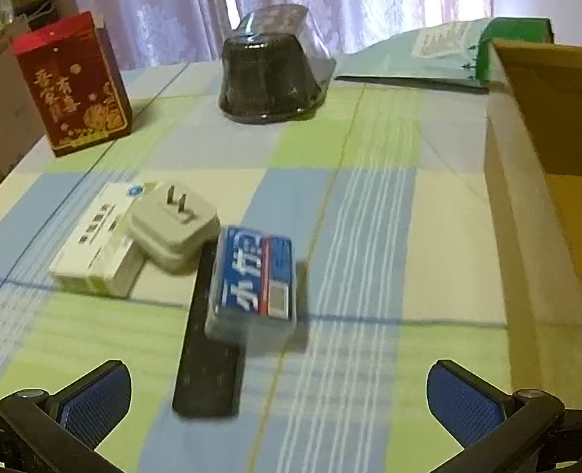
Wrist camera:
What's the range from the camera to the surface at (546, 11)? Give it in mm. 778
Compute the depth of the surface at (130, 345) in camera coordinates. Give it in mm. 334
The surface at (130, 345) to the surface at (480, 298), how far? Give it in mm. 253
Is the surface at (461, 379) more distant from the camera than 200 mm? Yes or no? No
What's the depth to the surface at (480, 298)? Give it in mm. 322
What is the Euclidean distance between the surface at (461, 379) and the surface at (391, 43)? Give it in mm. 581
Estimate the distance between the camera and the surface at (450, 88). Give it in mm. 549
